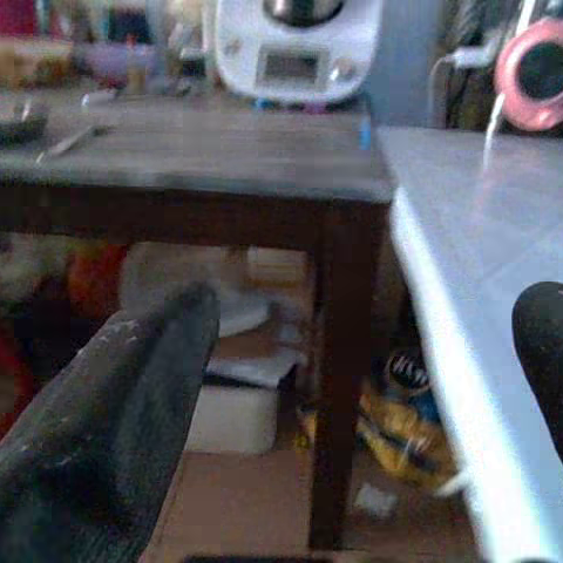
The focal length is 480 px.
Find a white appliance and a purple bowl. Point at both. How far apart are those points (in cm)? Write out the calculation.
White appliance: at (269, 59), depth ≈ 82.0 cm
Purple bowl: at (110, 59), depth ≈ 88.7 cm
Gap in the image plane ≈ 30.7 cm
Depth gap = 88.7 − 82.0 = 6.7 cm
Straight-line distance = √(gap in the image plane² + depth gap²) = √(30.7² + 6.7²) = 31.4 cm
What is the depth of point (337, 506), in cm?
82.9
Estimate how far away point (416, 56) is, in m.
0.889
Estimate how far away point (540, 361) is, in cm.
9.1
